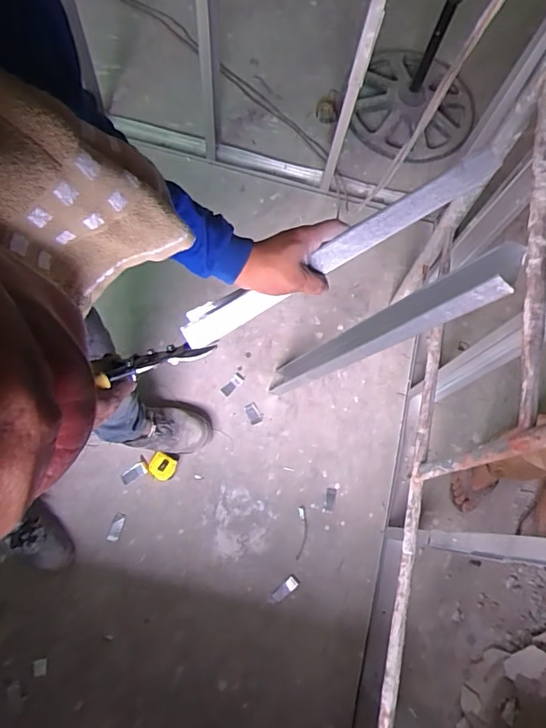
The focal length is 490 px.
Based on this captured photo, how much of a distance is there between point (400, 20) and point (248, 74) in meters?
0.61

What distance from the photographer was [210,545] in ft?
4.41

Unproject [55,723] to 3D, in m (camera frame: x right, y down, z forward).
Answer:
(-0.572, 0.944, 1.289)

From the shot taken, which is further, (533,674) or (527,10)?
(527,10)

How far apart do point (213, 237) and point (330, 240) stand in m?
0.14

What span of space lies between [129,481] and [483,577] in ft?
3.26

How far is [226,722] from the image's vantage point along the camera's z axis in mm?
1226

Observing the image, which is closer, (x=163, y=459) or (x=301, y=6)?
(x=163, y=459)

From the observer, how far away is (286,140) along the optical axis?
5.561ft

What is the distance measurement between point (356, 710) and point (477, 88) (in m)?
1.99

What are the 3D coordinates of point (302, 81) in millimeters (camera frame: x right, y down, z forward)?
(103, -1004, 1746)

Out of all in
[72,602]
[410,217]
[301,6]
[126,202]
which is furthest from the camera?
[301,6]

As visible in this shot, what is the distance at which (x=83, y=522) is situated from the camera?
1.39 metres

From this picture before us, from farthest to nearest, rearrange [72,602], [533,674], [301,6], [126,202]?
[301,6] → [72,602] → [533,674] → [126,202]

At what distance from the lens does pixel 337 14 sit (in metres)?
1.82

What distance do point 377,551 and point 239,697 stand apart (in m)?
0.51

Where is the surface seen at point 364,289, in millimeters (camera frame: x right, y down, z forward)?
(285, -232, 1532)

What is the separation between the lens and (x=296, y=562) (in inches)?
51.86

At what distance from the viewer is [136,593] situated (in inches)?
52.82

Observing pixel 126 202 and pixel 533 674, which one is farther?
pixel 533 674

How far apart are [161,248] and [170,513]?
114.9 centimetres

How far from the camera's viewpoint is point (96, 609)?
1346 mm

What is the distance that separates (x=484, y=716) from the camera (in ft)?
3.82
